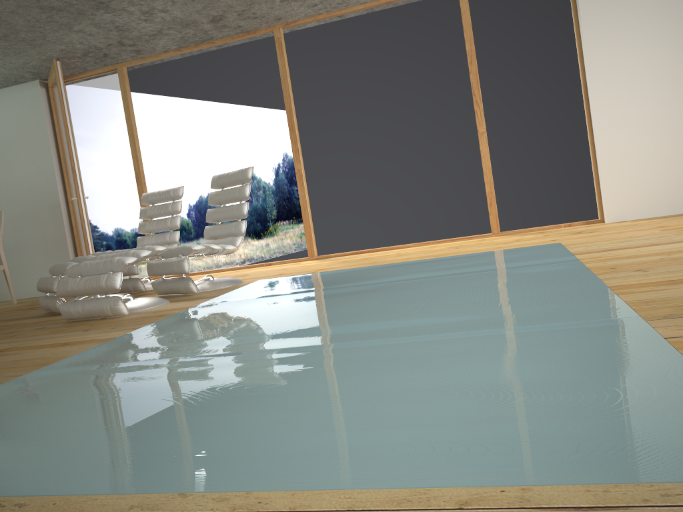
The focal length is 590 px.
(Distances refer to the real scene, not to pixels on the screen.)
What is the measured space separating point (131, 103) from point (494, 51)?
3937 mm

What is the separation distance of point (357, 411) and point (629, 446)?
2.04 feet

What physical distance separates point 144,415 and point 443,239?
177 inches

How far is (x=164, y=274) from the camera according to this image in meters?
4.71

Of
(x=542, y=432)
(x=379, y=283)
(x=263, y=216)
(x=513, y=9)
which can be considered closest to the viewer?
(x=542, y=432)

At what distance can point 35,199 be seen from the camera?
6855 mm

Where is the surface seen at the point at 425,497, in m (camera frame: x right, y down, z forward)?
(0.14, 0.43, 0.99)

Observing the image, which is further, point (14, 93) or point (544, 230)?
point (14, 93)

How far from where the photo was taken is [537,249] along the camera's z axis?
4201mm

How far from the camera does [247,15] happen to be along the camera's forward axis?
18.6 ft

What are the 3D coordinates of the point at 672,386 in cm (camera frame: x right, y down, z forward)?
(73, 33, 130)

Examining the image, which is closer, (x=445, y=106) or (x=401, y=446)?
(x=401, y=446)

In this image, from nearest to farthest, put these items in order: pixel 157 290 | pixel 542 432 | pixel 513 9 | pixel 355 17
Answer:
pixel 542 432
pixel 157 290
pixel 513 9
pixel 355 17

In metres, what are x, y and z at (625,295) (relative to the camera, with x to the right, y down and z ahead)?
(1.10, 0.22, 2.28)

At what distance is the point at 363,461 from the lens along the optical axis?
1160 mm

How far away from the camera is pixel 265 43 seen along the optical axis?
6143mm

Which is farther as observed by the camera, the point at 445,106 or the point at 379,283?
the point at 445,106

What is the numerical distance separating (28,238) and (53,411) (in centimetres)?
579

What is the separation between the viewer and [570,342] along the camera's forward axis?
176 centimetres

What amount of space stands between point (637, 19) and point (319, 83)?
2956 mm

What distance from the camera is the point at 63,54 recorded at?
19.6 ft

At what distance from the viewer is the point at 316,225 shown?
6.18m

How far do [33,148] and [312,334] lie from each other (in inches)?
225
